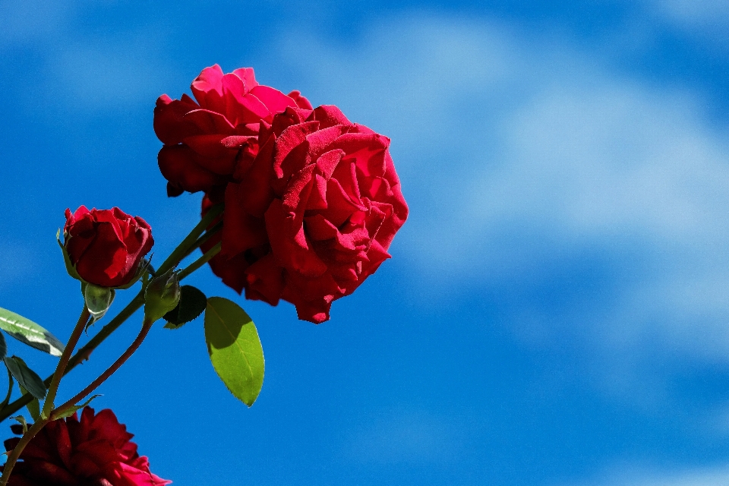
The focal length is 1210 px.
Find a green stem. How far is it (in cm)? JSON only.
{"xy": [64, 361], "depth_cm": 42.6}
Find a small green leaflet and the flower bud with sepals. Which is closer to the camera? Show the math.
Small green leaflet: pixel (235, 348), depth ≈ 47.5 cm
Flower bud with sepals: pixel (162, 295), depth ≈ 41.7 cm
Compare the depths: 41.7 < 47.5
Closer: flower bud with sepals
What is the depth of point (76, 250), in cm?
42.7
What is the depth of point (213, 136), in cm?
43.1
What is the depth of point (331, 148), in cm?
42.8
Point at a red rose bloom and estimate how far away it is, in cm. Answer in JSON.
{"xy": [310, 211], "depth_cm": 42.9}
